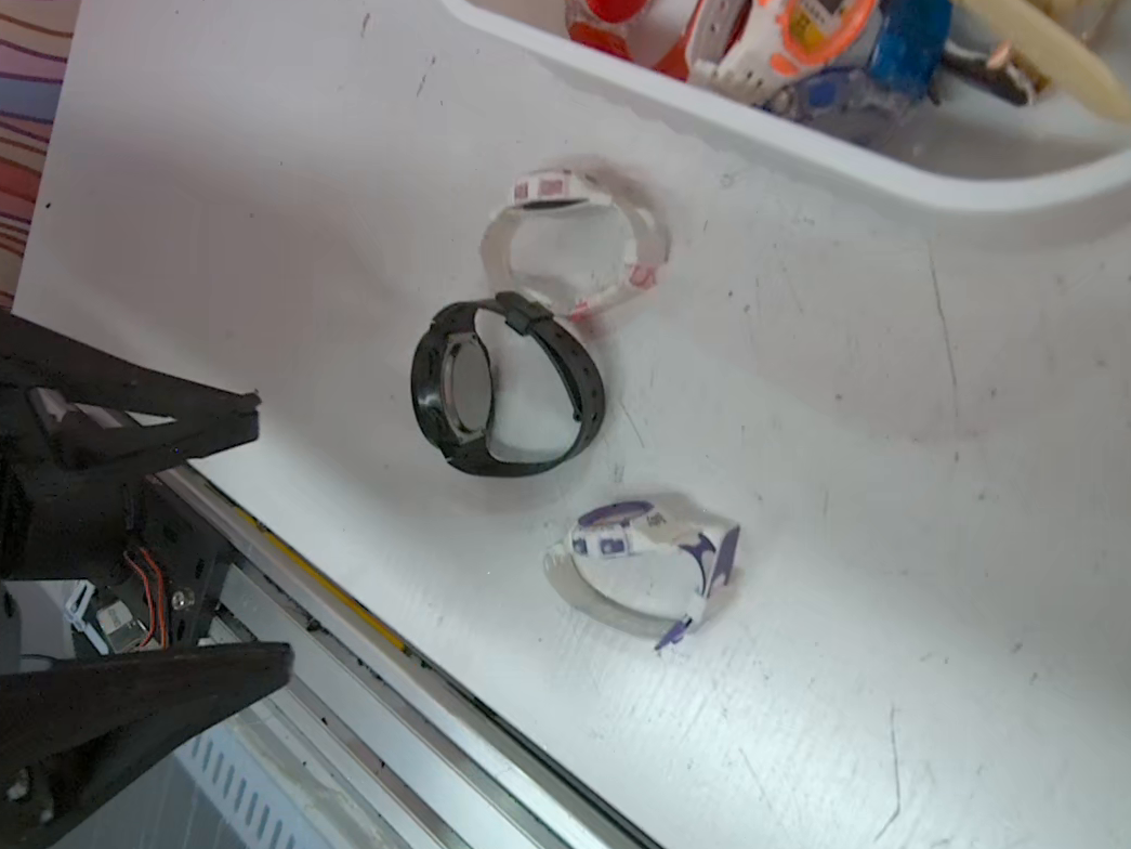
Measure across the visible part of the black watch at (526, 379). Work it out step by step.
Physical size ≈ 6.9 cm
Edges: (414, 408), (594, 363)
Size in pixels = √((594 − 414)² + (408 − 363)²) = 186 px
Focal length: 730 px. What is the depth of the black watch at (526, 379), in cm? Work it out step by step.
Depth = focal length × physical size ÷ size in pixels = 730 × 6.9 ÷ 186 = 27.1 cm
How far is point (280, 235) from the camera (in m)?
0.389
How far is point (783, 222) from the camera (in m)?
0.244
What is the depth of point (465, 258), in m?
0.318
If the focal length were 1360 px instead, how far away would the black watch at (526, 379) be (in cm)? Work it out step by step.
Depth = focal length × physical size ÷ size in pixels = 1360 × 6.9 ÷ 186 = 50.5 cm
